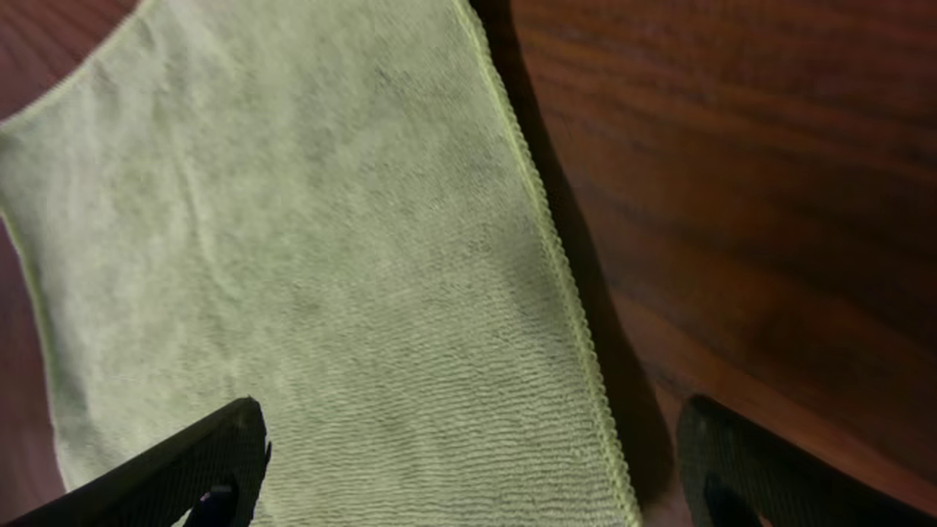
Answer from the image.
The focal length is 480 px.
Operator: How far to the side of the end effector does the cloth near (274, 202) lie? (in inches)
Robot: left 2.9 inches
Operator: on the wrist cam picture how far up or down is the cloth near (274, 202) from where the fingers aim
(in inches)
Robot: up 0.6 inches
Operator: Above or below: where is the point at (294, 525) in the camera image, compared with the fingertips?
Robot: below
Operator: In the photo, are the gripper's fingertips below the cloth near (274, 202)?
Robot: yes
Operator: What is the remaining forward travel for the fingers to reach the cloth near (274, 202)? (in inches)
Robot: 4.1 inches
